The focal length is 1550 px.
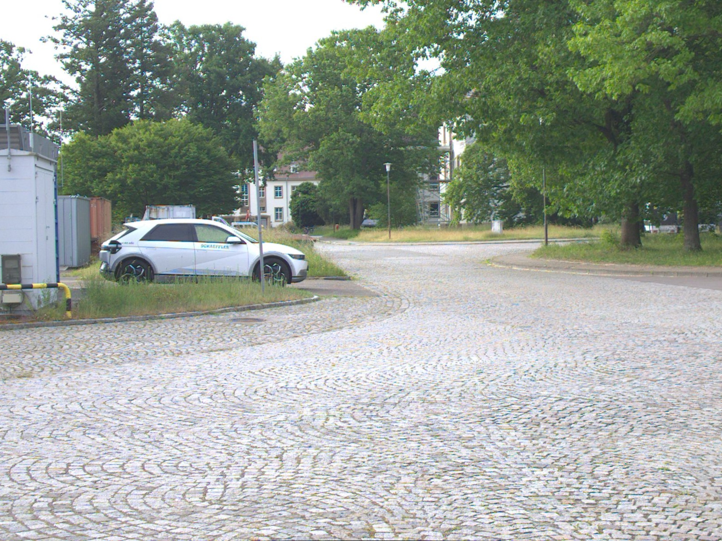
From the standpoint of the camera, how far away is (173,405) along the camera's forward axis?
43.0 feet

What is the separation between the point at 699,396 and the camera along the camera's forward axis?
1362cm

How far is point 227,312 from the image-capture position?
26685mm

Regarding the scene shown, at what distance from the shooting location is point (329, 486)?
913cm

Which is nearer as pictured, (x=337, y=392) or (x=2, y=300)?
(x=337, y=392)

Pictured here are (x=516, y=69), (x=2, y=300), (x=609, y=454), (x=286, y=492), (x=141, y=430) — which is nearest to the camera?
(x=286, y=492)

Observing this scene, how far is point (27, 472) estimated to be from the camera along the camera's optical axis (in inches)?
383

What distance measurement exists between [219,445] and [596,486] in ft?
9.38

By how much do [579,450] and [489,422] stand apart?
1.51 meters

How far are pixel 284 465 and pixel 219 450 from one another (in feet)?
2.86

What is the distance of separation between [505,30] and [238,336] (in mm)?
25392

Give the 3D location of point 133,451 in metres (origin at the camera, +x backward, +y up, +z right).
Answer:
(-10.64, -1.24, -1.56)

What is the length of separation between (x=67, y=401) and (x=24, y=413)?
2.94 ft

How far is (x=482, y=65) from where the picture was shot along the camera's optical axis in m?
48.4

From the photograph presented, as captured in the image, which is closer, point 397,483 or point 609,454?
point 397,483

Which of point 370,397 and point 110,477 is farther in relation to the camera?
point 370,397

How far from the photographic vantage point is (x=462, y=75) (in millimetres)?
50525

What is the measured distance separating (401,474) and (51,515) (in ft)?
7.46

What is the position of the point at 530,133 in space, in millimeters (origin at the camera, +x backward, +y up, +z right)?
(-52104, 4578, 5731)

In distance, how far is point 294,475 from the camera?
949 centimetres

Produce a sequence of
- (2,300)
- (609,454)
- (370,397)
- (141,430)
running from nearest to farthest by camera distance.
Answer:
1. (609,454)
2. (141,430)
3. (370,397)
4. (2,300)

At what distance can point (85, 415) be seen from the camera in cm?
1247

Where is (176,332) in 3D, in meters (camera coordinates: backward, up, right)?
(-23.43, -0.94, -2.80)
